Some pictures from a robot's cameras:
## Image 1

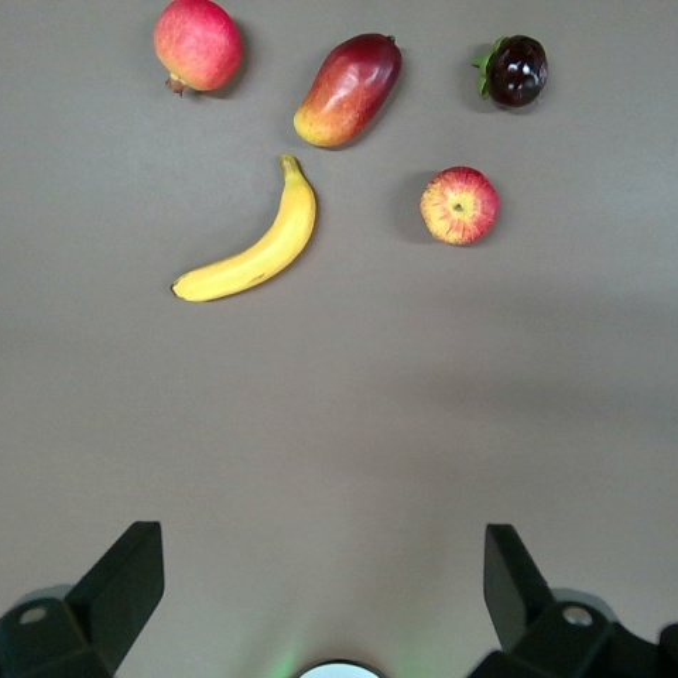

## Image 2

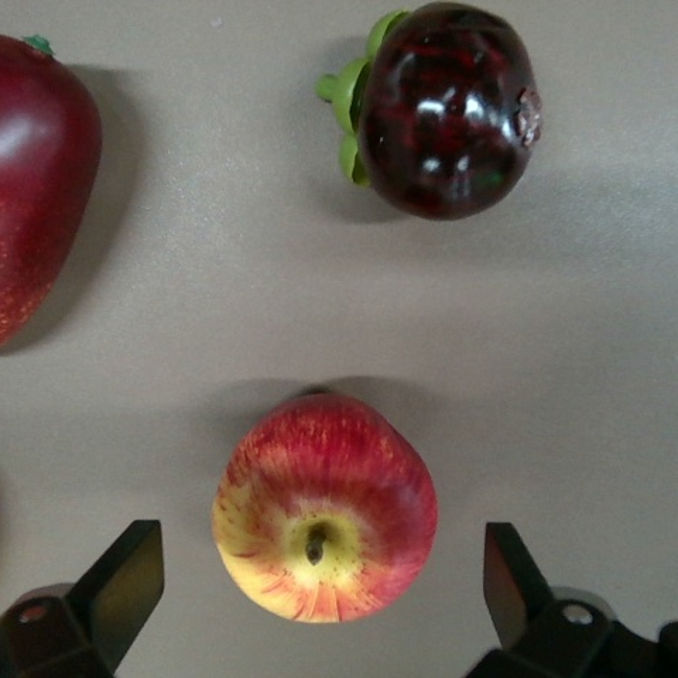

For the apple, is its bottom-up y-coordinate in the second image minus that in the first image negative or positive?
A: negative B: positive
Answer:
A
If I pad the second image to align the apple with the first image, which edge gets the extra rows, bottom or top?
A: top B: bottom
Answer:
B
